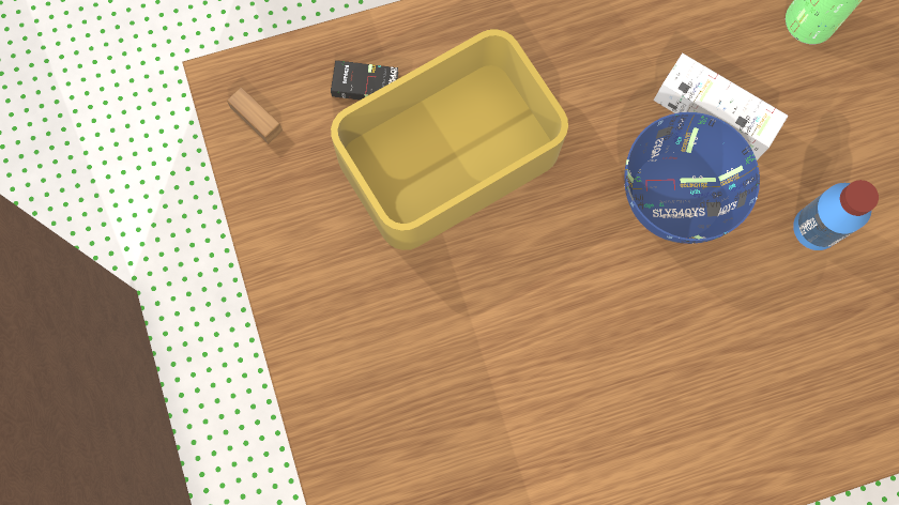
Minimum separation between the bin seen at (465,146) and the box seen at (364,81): 0.3in
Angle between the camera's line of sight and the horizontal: 77 deg
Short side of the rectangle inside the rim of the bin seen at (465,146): 4.8in
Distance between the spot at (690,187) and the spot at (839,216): 6.0in
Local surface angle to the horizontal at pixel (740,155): 79 deg
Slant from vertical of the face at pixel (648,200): 90 deg
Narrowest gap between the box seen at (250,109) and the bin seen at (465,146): 2.4in
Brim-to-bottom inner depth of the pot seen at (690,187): 2.5in
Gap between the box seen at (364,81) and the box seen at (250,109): 2.4in
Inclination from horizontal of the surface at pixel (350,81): 0 deg
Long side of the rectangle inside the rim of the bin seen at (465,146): 7.4in
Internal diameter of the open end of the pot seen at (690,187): 4.9in
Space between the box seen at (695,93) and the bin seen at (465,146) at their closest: 4.4in
